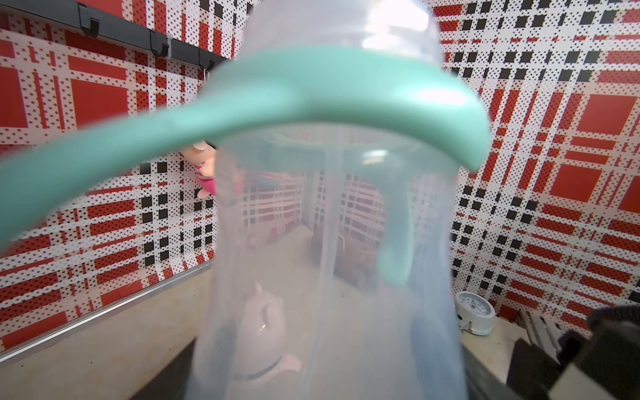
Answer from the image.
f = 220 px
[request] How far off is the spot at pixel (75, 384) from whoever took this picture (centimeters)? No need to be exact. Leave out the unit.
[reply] 31
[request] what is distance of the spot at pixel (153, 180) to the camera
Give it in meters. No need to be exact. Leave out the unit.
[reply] 0.47
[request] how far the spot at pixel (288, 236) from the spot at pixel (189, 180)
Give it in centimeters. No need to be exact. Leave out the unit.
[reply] 54
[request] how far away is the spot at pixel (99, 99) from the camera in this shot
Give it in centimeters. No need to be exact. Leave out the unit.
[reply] 36
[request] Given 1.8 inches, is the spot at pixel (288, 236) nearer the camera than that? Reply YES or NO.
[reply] NO
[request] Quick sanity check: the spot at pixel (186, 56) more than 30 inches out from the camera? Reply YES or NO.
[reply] NO
